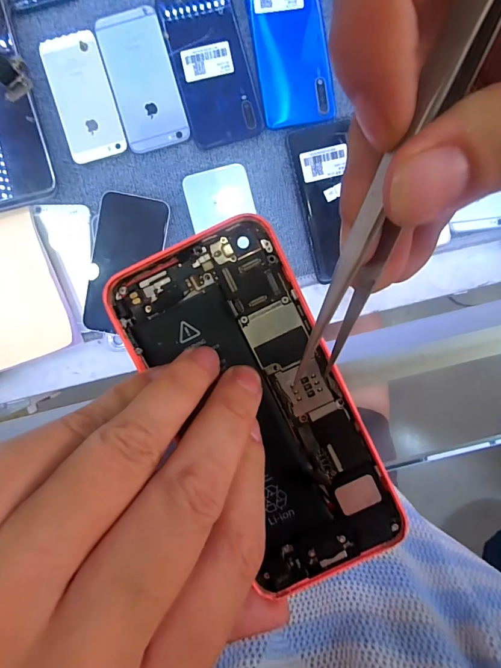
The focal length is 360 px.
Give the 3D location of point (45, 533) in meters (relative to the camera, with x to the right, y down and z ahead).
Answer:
(-0.038, 0.037, 0.066)

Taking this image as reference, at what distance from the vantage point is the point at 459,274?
394mm

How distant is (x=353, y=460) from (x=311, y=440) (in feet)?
0.052

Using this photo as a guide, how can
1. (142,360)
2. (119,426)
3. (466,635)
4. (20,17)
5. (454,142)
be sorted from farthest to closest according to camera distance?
(20,17), (466,635), (142,360), (119,426), (454,142)

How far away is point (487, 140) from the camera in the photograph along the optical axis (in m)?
0.064

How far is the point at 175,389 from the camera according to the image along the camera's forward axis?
10.0 cm

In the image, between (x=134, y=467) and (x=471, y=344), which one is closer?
(x=134, y=467)

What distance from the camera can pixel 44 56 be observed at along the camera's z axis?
1.195 feet

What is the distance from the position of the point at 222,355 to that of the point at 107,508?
0.191ft

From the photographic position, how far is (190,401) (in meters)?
0.102

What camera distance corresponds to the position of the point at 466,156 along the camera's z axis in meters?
0.065

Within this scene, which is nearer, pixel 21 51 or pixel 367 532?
pixel 367 532

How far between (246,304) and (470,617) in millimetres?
180

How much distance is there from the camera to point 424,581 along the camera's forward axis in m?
0.178

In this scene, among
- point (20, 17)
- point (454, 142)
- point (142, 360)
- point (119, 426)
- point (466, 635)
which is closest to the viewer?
point (454, 142)

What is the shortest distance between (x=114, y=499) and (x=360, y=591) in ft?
0.528

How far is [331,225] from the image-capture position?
0.386 metres

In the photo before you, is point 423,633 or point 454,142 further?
point 423,633

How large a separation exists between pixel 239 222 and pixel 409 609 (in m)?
0.191

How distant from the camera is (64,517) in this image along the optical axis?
0.228ft

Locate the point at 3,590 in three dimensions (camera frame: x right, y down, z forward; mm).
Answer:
(-41, 43, 60)

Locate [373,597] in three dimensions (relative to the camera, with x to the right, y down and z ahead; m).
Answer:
(0.060, 0.129, 0.175)

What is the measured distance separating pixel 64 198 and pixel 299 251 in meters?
0.261
